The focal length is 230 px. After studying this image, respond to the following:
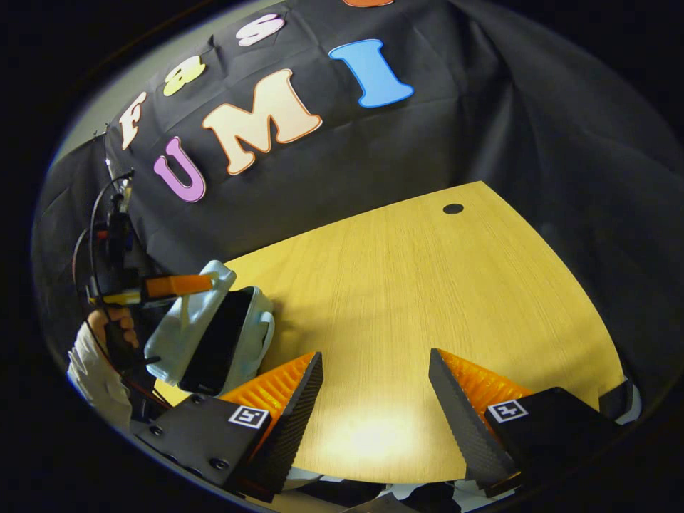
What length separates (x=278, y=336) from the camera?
0.456 m

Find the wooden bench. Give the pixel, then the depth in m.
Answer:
(415, 286), 0.411 m

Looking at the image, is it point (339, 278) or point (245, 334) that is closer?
point (245, 334)

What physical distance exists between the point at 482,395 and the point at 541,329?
25.9 centimetres

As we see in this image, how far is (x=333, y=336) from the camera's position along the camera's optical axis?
400 millimetres

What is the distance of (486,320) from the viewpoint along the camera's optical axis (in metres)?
0.280

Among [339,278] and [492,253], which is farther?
[339,278]

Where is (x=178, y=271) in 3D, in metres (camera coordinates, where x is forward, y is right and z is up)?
(1.078, -0.955, -0.089)

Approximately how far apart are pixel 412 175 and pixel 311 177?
0.335m

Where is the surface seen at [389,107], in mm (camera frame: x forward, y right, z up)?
(548, 123, 513)

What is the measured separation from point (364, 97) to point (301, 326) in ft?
2.393

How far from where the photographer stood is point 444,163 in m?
0.627

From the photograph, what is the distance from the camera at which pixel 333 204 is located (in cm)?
77.7

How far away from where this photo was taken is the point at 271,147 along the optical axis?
669 mm

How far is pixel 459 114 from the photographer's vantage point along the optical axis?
1.682 feet

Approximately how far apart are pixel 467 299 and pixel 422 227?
28.1 centimetres

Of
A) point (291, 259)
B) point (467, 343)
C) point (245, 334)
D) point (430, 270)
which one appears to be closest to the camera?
point (467, 343)

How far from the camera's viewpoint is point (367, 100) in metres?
0.541
